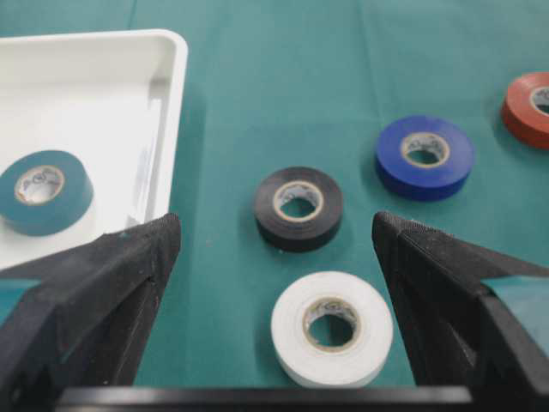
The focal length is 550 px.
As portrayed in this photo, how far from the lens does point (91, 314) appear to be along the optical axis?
10.3 centimetres

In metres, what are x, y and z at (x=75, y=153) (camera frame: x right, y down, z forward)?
(-0.167, -0.046, 0.472)

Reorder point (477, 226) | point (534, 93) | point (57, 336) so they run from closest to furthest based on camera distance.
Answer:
point (57, 336) < point (477, 226) < point (534, 93)

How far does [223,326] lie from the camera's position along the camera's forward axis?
372 millimetres

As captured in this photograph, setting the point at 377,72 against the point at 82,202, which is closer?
the point at 82,202

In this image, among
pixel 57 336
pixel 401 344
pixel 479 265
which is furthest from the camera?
pixel 401 344

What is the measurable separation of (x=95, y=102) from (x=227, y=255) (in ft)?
0.704

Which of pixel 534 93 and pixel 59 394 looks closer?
pixel 59 394

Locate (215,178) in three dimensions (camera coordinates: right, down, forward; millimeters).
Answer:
(-43, -23, 450)

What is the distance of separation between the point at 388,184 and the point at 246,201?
0.368ft

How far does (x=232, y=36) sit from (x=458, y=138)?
256 mm

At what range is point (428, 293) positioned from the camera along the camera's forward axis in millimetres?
123

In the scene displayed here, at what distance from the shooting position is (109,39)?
1.641 ft

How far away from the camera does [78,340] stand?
98mm

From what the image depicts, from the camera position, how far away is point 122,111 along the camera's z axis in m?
0.502

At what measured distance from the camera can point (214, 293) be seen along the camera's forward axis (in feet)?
1.269

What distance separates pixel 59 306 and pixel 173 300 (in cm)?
29.9

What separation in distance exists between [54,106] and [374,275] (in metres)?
0.331

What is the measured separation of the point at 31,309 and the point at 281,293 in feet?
0.986

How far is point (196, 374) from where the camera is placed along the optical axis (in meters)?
0.352

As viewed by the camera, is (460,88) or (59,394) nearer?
(59,394)

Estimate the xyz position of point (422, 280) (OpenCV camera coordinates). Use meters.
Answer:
(0.035, 0.017, 0.125)

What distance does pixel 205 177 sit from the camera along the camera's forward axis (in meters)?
0.452
